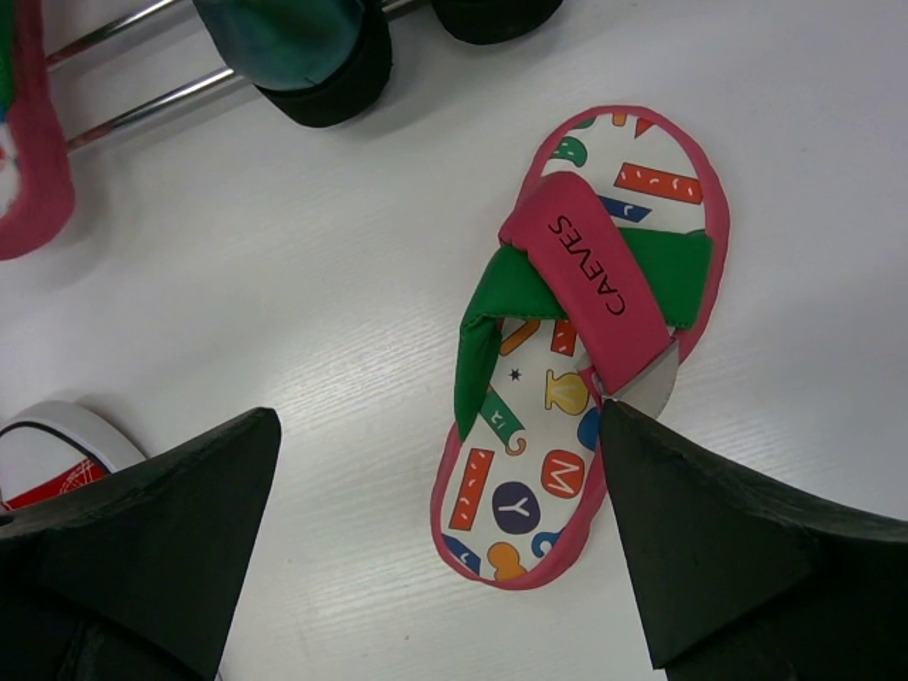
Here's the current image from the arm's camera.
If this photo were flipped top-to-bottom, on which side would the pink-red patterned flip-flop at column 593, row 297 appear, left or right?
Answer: right
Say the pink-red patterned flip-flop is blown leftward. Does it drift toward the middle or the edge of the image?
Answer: the middle
